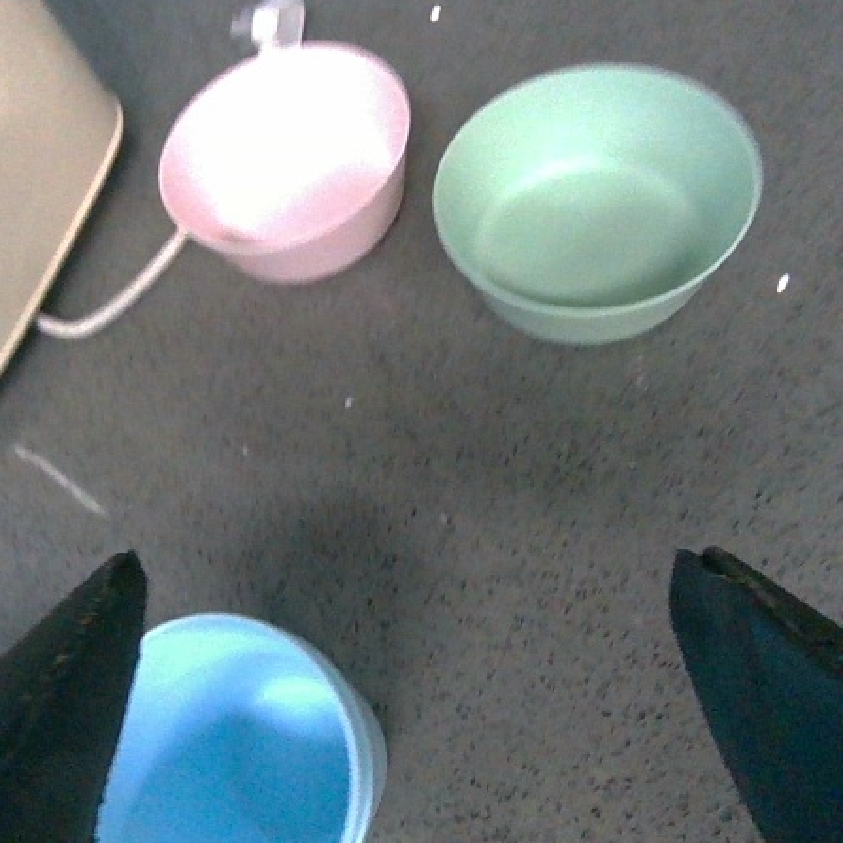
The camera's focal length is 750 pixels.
* **the pink bowl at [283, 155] from gripper fingertips:** 320 mm
